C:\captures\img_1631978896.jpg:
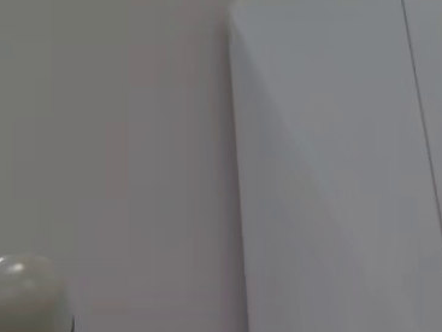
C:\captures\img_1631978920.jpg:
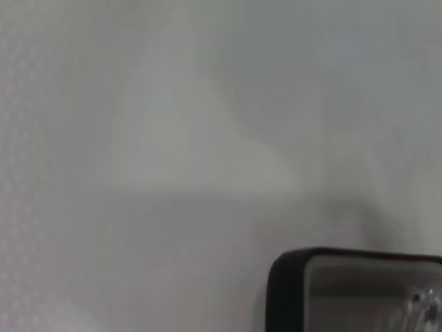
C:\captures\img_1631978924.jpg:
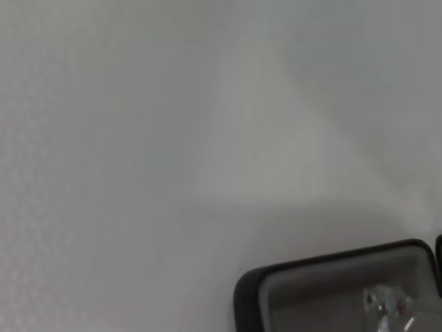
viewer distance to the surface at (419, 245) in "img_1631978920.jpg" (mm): 226
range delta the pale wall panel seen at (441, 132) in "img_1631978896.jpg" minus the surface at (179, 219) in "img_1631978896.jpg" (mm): -304
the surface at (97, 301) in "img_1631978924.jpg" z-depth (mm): 206
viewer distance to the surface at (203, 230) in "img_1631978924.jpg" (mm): 218
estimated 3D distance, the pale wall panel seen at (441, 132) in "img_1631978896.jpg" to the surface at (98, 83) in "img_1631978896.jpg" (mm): 500
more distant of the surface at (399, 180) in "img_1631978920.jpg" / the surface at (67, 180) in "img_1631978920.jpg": surface at (399, 180) in "img_1631978920.jpg"
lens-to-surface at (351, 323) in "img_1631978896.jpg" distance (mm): 780
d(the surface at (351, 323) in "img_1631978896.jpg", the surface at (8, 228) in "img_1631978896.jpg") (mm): 425
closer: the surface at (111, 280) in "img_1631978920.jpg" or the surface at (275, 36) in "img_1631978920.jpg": surface at (111, 280) in "img_1631978920.jpg"
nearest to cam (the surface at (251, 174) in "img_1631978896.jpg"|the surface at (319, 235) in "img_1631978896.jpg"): surface at (319, 235) in "img_1631978896.jpg"
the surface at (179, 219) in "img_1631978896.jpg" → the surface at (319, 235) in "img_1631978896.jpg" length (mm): 219
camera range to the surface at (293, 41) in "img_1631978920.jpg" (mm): 221
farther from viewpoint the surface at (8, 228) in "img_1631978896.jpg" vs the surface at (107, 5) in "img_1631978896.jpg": surface at (107, 5) in "img_1631978896.jpg"
